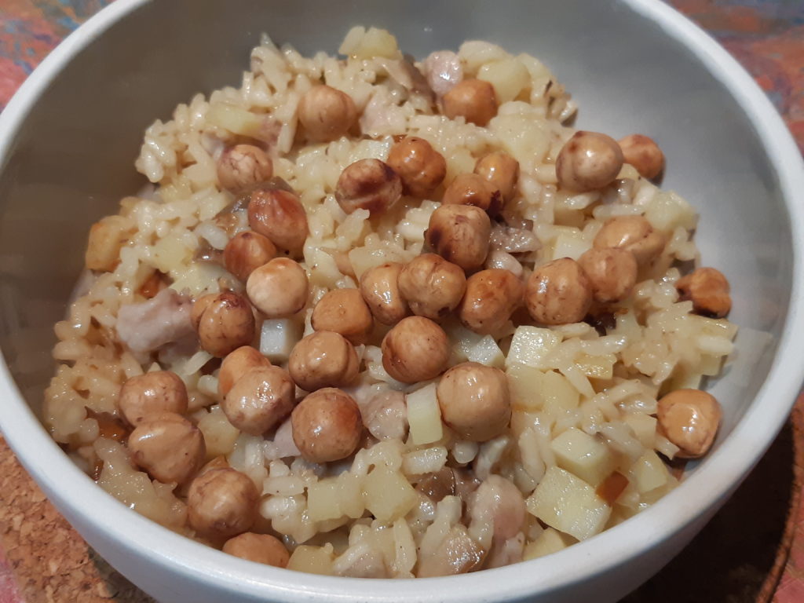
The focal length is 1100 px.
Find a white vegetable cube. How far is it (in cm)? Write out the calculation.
Position in the image: (568, 504)
Edges: (536, 487), (604, 525)
Apparent span = √((604 - 536)² + (525 - 487)²) = 78 px
Physical span ≈ 1.4 cm
Depth = focal length × physical span / apparent span = 1100 × 1.4 / 78 = 19.7 cm
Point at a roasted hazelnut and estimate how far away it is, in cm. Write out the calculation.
Position in the image: (327, 425)
Edges: (314, 462), (338, 389)
Apparent span = √((338 - 314)² + (462 - 389)²) = 77 px
Physical span ≈ 1.4 cm
Depth = focal length × physical span / apparent span = 1100 × 1.4 / 77 = 20.0 cm
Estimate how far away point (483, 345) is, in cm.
21.0
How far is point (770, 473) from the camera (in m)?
0.217
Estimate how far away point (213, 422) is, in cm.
21.3
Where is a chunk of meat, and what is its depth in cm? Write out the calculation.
Position in the image: (155, 322)
Edges: (118, 334), (191, 308)
Apparent span = √((191 - 118)² + (334 - 308)²) = 77 px
Physical span ≈ 1.6 cm
Depth = focal length × physical span / apparent span = 1100 × 1.6 / 77 = 22.9 cm
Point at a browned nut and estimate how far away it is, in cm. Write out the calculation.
Position in the image: (474, 400)
Edges: (456, 365), (494, 436)
Apparent span = √((494 - 456)² + (436 - 365)²) = 81 px
Physical span ≈ 1.4 cm
Depth = focal length × physical span / apparent span = 1100 × 1.4 / 81 = 19.0 cm
